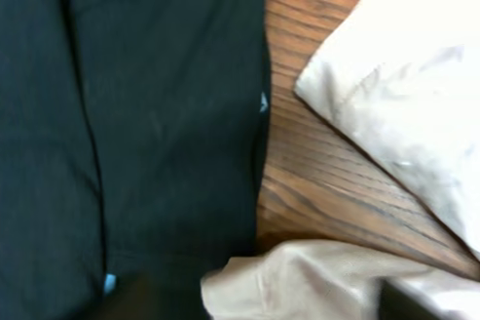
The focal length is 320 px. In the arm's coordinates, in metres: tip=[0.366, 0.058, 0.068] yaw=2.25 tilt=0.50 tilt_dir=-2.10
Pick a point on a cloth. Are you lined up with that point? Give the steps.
Cloth: at (109, 125)
Spot straight below the gripper: (287, 242)
Gap right in the picture ≈ -0.085 m
Gap up in the picture ≈ 0.058 m
Picture right, in the arm's axes = (cos(yaw), sin(yaw)) = (cos(2.25), sin(2.25)) = (-0.628, 0.778)
Picture up, in the arm's axes = (-sin(yaw), cos(yaw)) = (-0.778, -0.628)
Move = gap right × picture right + gap up × picture up = -0.085 × (-0.628, 0.778) + 0.058 × (-0.778, -0.628) = (0.008, -0.103) m
New position = tip + move = (0.366, 0.058) + (0.008, -0.103) = (0.374, -0.045) m
Distance to move = √(0.008² + (-0.103)²) = 0.103 m
Lined up (within 0.02 m)? 0.103 ≥ 0.02, so no
